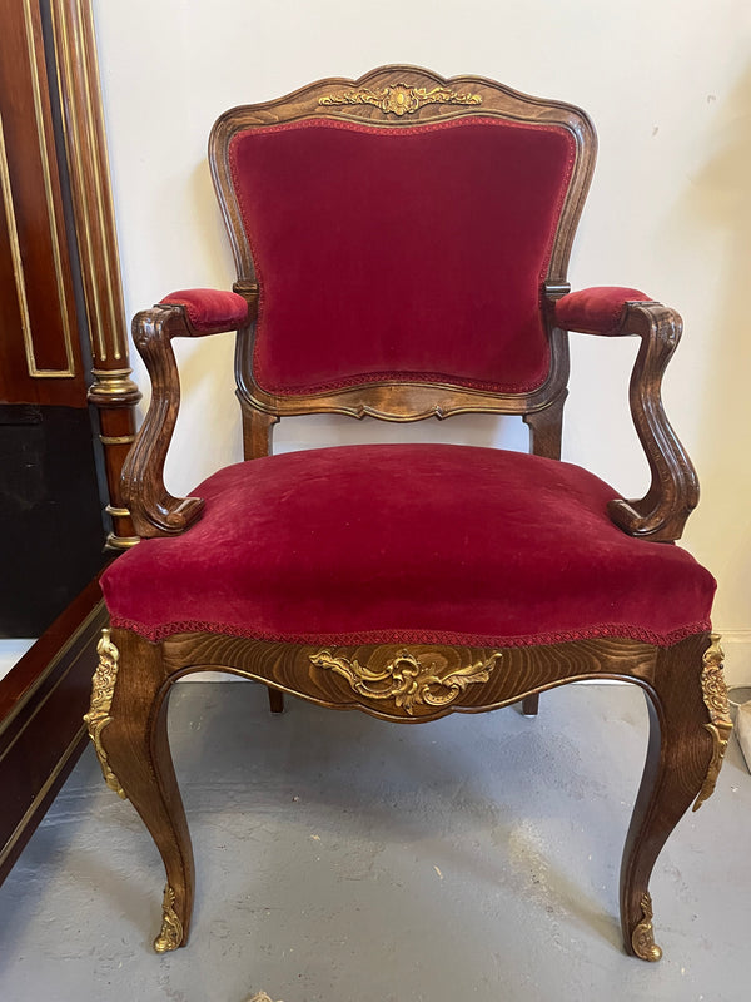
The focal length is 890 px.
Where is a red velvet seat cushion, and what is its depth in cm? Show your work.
Pixel: (408, 555)
Edges: (123, 555), (709, 575)
Apparent size = √((709 − 123)² + (575 − 555)²) = 586 px
Real size ≈ 60.2 cm
Depth = focal length × real size ÷ apparent size = 890 × 60.2 ÷ 586 = 91.4 cm
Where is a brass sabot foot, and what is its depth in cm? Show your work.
Pixel: (169, 924)
Edges: (168, 952), (169, 886)
Apparent size = √((169 − 168)² + (952 − 886)²) = 66 px
Real size ≈ 8.0 cm
Depth = focal length × real size ÷ apparent size = 890 × 8.0 ÷ 66 = 107.9 cm
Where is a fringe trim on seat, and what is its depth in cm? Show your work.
Pixel: (417, 636)
Edges: (112, 621), (702, 631)
Apparent size = √((702 − 112)² + (631 − 621)²) = 590 px
Real size ≈ 61.4 cm
Depth = focal length × real size ÷ apparent size = 890 × 61.4 ÷ 590 = 92.6 cm
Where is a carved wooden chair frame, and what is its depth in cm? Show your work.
Pixel: (412, 668)
Edges: (374, 73), (637, 956)
Apparent size = √((637 − 374)² + (956 − 73)²) = 921 px
Real size ≈ 99.4 cm
Depth = focal length × real size ÷ apparent size = 890 × 99.4 ÷ 921 = 96.1 cm
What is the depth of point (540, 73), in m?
1.327
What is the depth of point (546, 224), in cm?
123.4
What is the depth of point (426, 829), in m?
1.261
